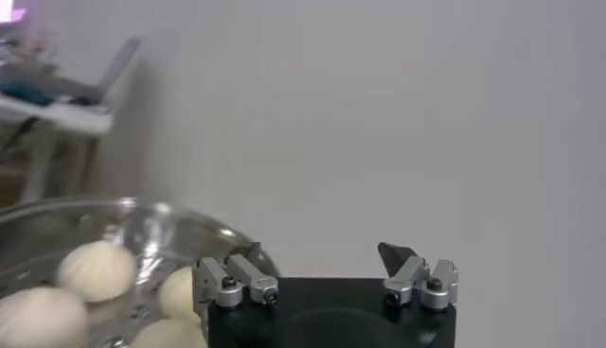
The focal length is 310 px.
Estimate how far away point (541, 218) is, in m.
0.38
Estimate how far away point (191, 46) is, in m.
1.03
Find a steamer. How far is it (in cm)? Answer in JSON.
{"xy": [141, 213], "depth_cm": 44.3}
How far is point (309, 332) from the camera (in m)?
0.12
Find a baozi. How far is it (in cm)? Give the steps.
Position in the image: (95, 269)
Edges: (69, 253), (128, 288)
Size in the image = √((128 - 69)² + (288 - 253)²) = 69 px
Real size ≈ 7.8 cm
Depth = focal length · real size / size in the image = 310 · 7.8 / 69 = 35.0 cm
